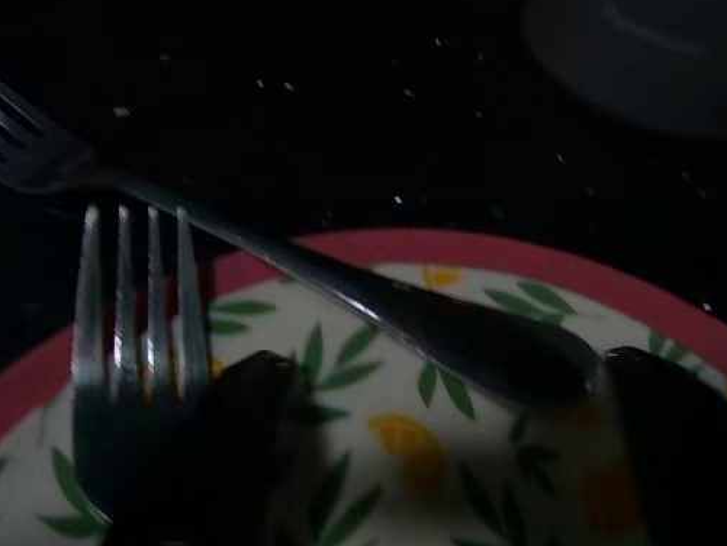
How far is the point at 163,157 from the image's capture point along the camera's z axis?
0.541ft

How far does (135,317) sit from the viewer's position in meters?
0.11

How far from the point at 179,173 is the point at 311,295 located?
0.195 feet

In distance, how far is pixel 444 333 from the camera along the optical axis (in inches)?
4.73

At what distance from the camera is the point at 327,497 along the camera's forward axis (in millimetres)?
106

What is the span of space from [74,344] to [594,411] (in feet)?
0.33

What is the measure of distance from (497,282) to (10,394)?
0.323 feet

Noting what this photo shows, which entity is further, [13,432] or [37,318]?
[37,318]

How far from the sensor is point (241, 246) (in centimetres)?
13.3

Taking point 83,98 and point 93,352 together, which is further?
point 83,98

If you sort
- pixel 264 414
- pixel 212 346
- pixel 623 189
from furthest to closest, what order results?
pixel 623 189
pixel 212 346
pixel 264 414

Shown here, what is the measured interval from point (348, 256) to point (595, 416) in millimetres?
62

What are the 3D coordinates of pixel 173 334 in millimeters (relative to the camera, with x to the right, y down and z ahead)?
(-36, 12, 115)

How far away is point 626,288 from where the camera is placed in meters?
0.13

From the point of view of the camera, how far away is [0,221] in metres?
0.15

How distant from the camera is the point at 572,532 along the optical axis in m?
0.10

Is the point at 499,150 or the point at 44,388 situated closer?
the point at 44,388

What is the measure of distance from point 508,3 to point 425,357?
0.17 meters

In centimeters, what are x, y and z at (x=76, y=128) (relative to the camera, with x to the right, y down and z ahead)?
(-7.9, -4.0, 16.9)

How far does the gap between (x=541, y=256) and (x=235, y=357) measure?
72 mm

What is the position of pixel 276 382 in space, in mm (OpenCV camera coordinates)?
(-15, 19, 102)

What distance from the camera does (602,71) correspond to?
7.61 inches

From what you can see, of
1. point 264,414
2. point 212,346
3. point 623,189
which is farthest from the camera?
point 623,189
